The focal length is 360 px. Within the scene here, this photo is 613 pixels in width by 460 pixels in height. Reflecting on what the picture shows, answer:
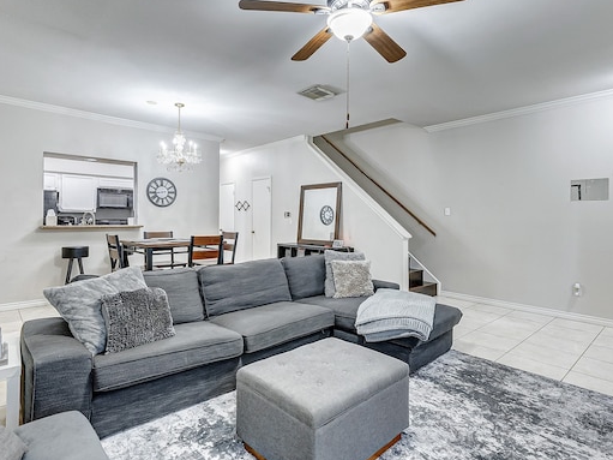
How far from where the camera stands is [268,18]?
2.58m

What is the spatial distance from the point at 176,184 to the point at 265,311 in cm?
395

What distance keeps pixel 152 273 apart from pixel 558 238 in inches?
181

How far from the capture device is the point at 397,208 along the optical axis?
616 centimetres

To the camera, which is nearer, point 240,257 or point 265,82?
point 265,82

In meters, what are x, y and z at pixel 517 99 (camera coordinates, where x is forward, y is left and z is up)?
(4.24, -2.55, 1.58)

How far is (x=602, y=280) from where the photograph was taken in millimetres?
4085

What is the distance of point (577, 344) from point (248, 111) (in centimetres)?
467

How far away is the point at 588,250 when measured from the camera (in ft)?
13.7

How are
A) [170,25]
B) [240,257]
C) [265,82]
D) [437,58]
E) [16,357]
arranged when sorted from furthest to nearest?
[240,257]
[265,82]
[437,58]
[170,25]
[16,357]

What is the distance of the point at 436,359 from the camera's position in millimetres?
3059

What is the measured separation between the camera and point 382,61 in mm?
3272

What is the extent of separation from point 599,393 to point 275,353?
2.33 meters

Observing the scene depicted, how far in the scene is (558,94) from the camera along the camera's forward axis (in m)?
4.06

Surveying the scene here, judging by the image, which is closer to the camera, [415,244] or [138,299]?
[138,299]

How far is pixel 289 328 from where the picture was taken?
107 inches

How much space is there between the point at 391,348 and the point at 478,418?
2.49ft

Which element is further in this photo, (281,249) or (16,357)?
(281,249)

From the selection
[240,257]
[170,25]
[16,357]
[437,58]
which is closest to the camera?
[16,357]

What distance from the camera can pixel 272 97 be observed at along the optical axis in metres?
4.38

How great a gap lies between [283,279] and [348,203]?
2.88 metres

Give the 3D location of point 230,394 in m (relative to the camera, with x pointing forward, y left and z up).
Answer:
(2.47, 0.51, -1.12)

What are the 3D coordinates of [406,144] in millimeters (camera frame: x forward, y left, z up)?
(5934, -1672, 1432)
